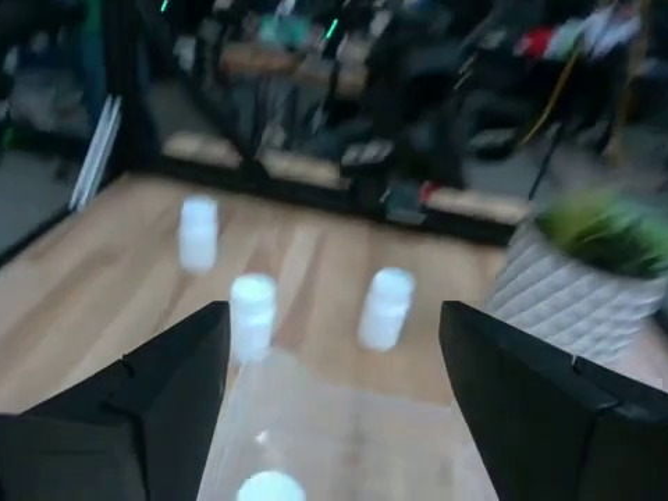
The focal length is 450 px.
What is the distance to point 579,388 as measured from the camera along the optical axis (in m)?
0.070

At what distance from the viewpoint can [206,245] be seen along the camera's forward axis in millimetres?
487

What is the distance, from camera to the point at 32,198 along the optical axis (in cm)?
58.8

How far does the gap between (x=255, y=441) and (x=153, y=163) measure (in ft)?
1.552

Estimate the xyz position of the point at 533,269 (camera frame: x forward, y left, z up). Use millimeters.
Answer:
(422, -180, -17)

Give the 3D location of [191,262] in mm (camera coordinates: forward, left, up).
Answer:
(492, 158, -13)

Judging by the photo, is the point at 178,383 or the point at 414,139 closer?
the point at 178,383

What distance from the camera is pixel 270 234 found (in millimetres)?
589

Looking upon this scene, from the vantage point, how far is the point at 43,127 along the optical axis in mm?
673

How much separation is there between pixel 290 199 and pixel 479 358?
1.904 ft

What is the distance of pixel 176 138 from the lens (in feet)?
2.280

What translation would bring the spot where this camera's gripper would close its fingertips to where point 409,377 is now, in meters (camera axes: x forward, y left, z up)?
(0.313, -0.066, -0.099)

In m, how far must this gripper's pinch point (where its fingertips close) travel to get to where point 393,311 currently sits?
0.316

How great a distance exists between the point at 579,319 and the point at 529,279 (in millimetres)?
52

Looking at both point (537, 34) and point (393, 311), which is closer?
point (393, 311)

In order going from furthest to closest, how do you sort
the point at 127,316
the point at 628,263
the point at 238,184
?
the point at 238,184 → the point at 127,316 → the point at 628,263

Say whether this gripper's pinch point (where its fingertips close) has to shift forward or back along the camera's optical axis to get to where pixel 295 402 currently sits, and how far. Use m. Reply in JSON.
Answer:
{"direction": "forward", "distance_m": 0.266}

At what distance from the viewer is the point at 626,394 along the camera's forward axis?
6.9cm

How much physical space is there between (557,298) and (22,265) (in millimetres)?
525

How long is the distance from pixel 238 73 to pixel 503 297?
1311 mm

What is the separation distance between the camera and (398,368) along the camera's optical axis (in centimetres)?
43.0

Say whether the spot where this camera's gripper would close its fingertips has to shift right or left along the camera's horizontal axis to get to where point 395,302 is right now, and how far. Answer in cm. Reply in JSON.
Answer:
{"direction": "right", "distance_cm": 5.3}

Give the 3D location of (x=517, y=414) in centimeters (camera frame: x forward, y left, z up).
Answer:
(8.4, -3.3, -3.0)

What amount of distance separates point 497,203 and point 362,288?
13.82 inches

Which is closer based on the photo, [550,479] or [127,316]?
[550,479]

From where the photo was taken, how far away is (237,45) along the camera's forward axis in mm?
1602

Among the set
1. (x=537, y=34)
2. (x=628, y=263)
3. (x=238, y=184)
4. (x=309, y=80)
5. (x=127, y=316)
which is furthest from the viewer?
(x=537, y=34)
